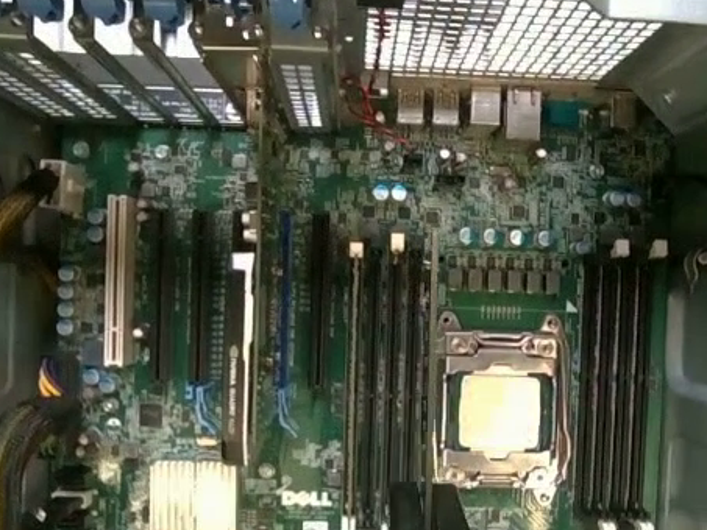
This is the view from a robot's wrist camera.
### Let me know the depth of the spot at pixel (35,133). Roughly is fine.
about 12 inches

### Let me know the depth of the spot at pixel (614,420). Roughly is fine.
about 13 inches

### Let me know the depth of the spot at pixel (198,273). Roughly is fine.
about 13 inches

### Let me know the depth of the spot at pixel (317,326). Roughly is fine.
about 13 inches

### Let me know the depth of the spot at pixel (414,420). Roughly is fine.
about 12 inches

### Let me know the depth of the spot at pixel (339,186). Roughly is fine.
about 13 inches

